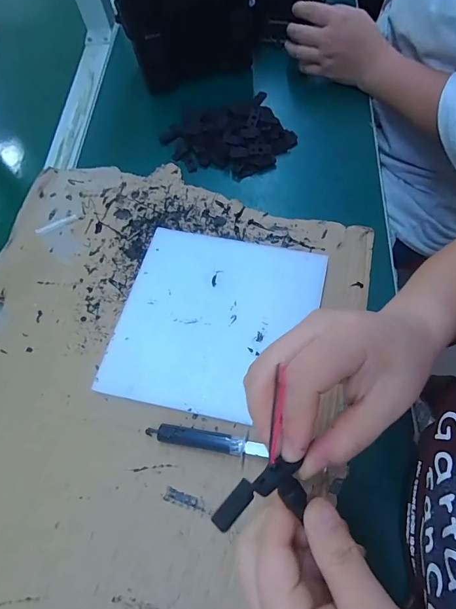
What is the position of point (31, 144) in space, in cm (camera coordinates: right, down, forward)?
(-45.2, -36.7, 95.1)

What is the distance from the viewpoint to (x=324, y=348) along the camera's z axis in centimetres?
17.7

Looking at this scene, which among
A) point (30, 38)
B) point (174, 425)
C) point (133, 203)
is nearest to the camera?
point (174, 425)

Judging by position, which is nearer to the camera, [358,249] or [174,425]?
[174,425]

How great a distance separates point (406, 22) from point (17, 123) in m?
0.820

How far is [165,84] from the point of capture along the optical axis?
1.877 ft

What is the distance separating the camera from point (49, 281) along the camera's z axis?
438 millimetres

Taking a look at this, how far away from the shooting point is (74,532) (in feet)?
0.972

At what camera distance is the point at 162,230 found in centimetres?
44.4

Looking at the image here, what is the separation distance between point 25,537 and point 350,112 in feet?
2.047

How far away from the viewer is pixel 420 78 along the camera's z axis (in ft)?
1.601

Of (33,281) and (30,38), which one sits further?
(30,38)

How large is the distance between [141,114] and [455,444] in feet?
2.028

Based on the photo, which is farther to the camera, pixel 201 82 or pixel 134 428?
pixel 201 82

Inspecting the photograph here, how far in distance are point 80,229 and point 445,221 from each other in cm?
57.2

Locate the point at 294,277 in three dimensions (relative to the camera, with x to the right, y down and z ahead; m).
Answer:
(0.074, -0.027, 0.399)

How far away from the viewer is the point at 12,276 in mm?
444

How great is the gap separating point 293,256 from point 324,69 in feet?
1.008

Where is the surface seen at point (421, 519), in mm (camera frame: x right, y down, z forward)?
(135, 150, 231)

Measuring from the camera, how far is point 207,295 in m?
0.399

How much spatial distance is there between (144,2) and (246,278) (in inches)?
13.96

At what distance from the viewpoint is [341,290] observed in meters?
0.397

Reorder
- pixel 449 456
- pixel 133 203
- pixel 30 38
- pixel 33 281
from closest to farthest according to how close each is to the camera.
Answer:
pixel 449 456, pixel 33 281, pixel 133 203, pixel 30 38
